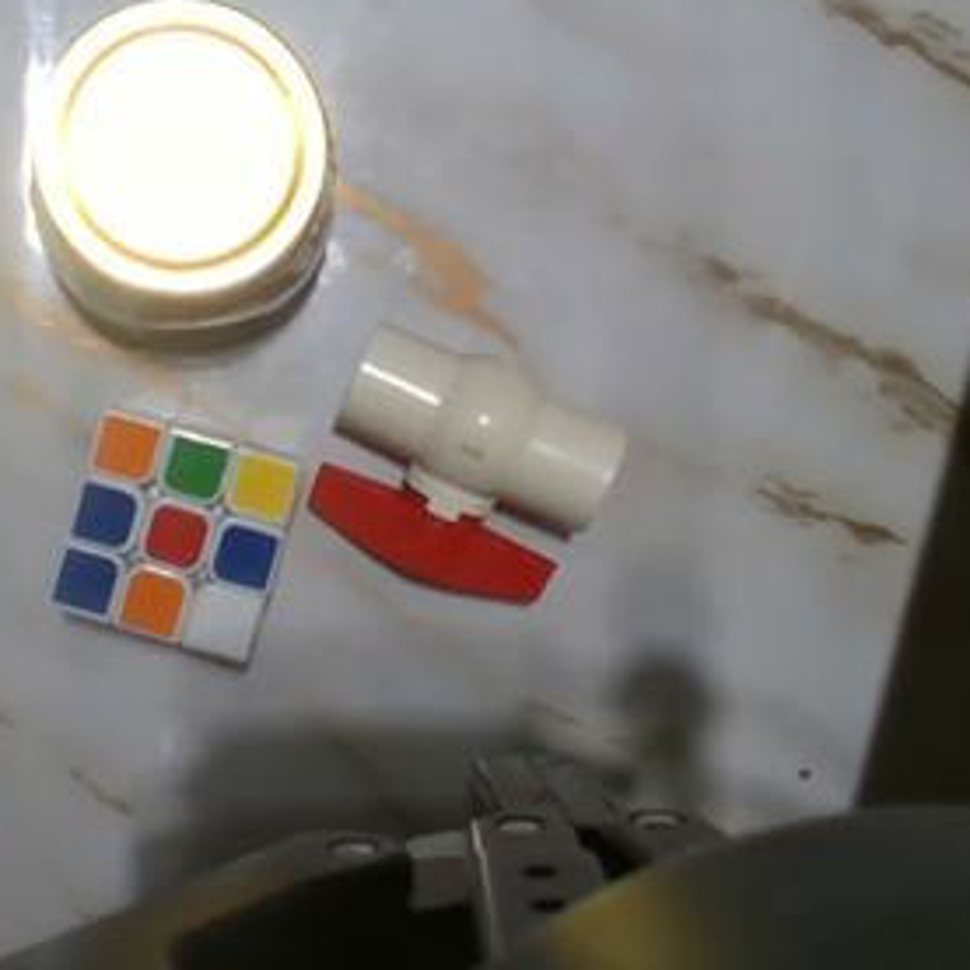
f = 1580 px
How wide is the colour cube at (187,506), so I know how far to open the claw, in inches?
2.1 in

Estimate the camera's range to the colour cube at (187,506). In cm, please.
40.9 cm

